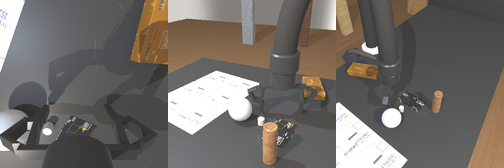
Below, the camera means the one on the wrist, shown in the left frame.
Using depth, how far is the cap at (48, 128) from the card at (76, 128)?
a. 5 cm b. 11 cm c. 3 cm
a.
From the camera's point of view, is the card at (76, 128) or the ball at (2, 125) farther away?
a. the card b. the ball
a.
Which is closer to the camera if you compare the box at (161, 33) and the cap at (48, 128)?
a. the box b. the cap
a.
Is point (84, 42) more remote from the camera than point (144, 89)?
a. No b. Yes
a.
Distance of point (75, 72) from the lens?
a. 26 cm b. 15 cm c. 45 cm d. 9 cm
b.
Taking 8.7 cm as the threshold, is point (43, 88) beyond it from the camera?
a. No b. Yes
b.
